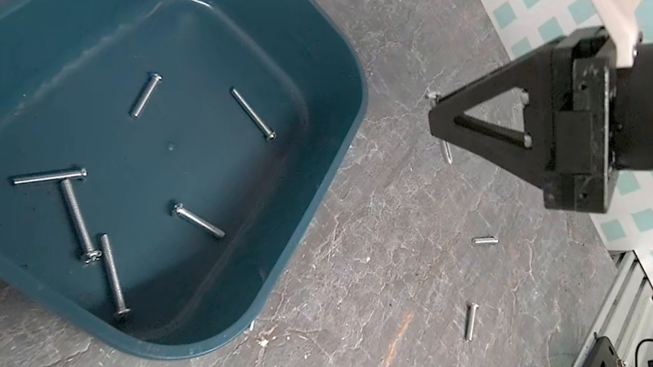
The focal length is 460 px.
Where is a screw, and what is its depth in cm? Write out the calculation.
Position in the image: (91, 255)
Opposite edges: (59, 179), (93, 261)
Size in the image = √((93 − 59)² + (261 − 179)²) = 89 px
True size ≈ 4.5 cm
Depth = focal length × true size ÷ size in the image = 460 × 4.5 ÷ 89 = 23.3 cm
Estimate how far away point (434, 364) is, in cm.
38.2
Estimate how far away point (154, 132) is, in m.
0.288
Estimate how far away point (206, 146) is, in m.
0.308
